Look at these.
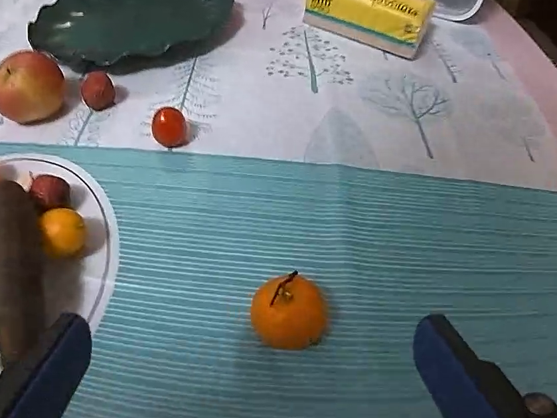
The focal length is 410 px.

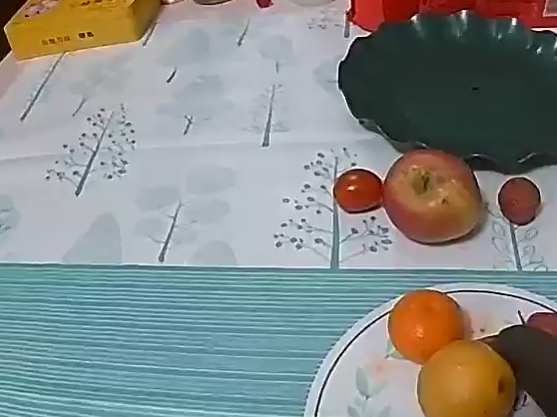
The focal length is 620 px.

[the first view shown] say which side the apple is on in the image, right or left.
left
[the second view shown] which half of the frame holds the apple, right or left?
right
